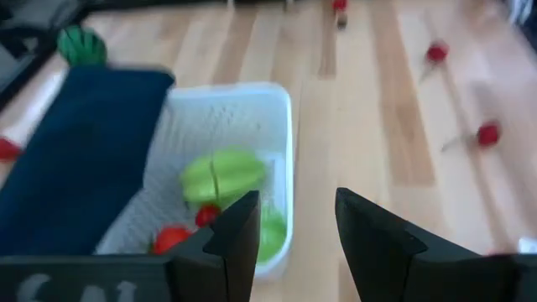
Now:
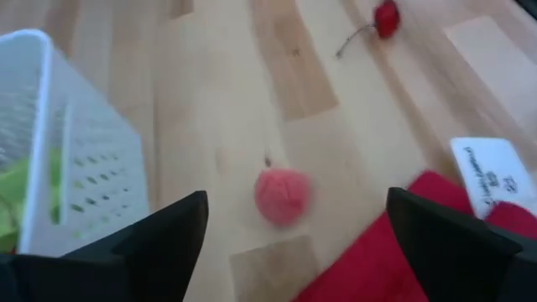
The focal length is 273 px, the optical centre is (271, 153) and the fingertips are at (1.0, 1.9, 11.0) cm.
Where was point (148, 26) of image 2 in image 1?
[300, 78]
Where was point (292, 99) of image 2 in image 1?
[401, 170]
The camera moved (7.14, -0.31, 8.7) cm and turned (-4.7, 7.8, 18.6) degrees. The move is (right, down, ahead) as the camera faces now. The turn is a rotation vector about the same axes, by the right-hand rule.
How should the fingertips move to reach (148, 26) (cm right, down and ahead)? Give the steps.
Same point in image 1: (300, 78)
Lens distortion: small
With the camera's turn undone = (300, 78) rotated by (4.7, -7.8, -18.6) degrees = (234, 54)
Disparity in x = 234 - 148 = 86 px
Pixels from centre = 234 - 271 = -37 px
Depth = (focal length × move right - pixels from centre × move ahead) / disparity = (273 × 7.14 - (-37) × 8.7) / 86 = (1949.22 - (-321.9)) / 86 = 2271.12 / 86 = 26.4 cm
Right of the camera ≈ -12.0 cm
Down from the camera ≈ -12.5 cm
Offset = (right, down, depth) - fingertips = (-12.0, -12.5, 26.4) - (1.0, 1.9, 11.0) = (-13.0, -14.4, 15.4) cm
Would the fingertips close on that exact spot? no
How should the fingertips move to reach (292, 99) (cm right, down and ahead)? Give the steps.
Same point in image 1: (401, 170)
Lens distortion: small
With the camera's turn undone = (401, 170) rotated by (4.7, -7.8, -18.6) degrees = (354, 113)
Disparity in x = 354 - 292 = 62 px
Pixels from centre = 354 - 271 = 83 px
Depth = (focal length × move right - pixels from centre × move ahead) / disparity = (273 × 7.14 - 83 × 8.7) / 62 = (1949.22 - 722.1) / 62 = 1227.12 / 62 = 19.8 cm
Right of the camera = (x - centre x) × depth / focal length = (292 - 271) × 19.8 / 273 = 1.5 cm
Down from the camera = (y - centre y) × depth / focal length = (99 - 153) × 19.8 / 273 = -3.9 cm
Offset = (right, down, depth) - fingertips = (1.5, -3.9, 19.8) - (1.0, 1.9, 11.0) = (0.5, -5.8, 8.8) cm
Would the fingertips close on that exact spot? no
